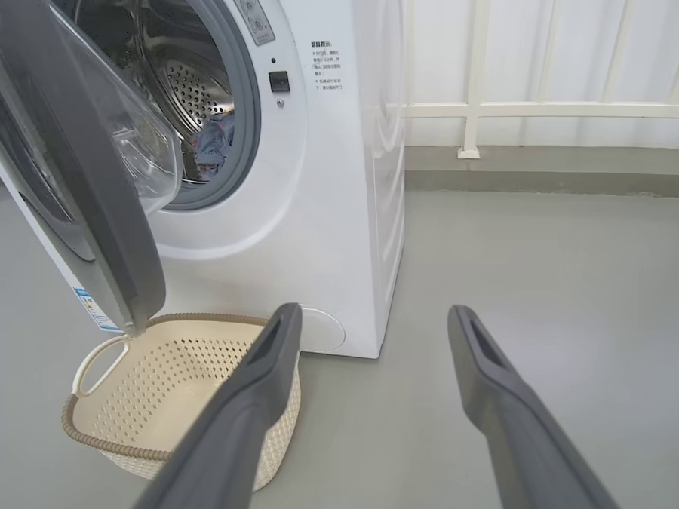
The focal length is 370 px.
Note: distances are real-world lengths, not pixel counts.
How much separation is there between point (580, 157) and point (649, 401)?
912 mm

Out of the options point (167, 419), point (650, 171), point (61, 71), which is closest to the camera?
point (61, 71)

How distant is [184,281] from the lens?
0.608 meters

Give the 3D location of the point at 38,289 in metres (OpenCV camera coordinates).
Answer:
(-0.743, 0.088, 0.943)

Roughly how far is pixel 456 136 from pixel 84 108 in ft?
3.887

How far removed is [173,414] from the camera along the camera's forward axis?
23.67 inches

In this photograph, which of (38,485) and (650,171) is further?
(650,171)

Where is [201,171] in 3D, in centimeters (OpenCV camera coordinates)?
(-23.1, -13.8, 63.2)

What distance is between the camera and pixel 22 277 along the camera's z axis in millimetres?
995

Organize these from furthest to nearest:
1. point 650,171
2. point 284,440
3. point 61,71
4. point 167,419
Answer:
1. point 650,171
2. point 167,419
3. point 284,440
4. point 61,71

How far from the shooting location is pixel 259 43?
39.1 cm

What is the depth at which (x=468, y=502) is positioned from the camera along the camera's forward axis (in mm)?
434

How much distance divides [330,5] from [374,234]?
0.268 meters

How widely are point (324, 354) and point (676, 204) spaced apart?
3.605 ft

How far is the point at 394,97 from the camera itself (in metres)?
0.590

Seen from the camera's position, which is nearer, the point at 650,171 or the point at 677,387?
the point at 677,387

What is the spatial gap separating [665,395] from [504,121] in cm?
96.6

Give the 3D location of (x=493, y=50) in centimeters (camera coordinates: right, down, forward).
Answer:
(44.0, -58.5, 102.8)

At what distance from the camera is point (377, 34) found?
437 mm

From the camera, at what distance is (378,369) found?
622 mm

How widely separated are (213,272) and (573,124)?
4.024ft

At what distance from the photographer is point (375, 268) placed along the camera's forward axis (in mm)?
523

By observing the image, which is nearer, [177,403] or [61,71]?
[61,71]
